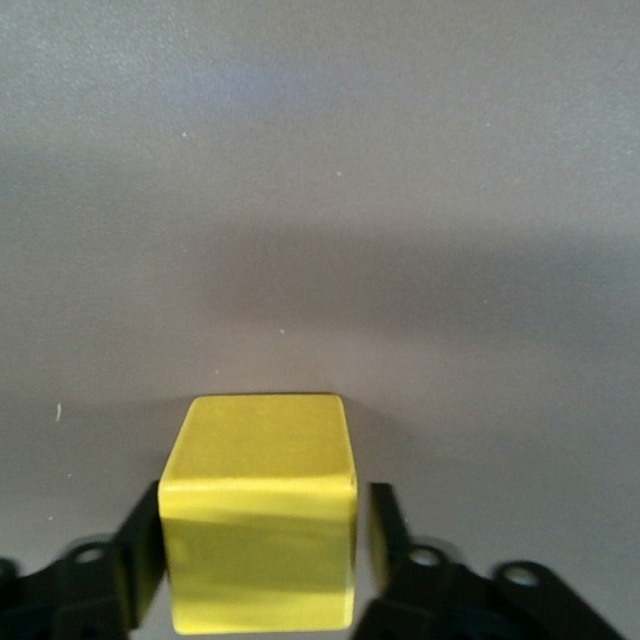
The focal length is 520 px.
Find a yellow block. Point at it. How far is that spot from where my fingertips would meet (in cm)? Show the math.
Where the fingertips would meet: pixel (276, 509), depth ~ 16.4 cm
Yellow block: pixel (258, 487), depth ~ 12.6 cm
Forward = object depth - fingertip depth = 12.6 - 16.4 = -3.8 cm
Right of the fingertips ~ -0.2 cm
Down from the fingertips ~ -1.9 cm
Distance = sqrt(forward**2 + right**2 + down**2) = sqrt((-3.8)**2 + (-0.2)**2 + (-1.9)**2) = 4.3 cm
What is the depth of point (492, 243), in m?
0.157
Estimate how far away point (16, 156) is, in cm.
14.8
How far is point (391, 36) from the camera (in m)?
0.139
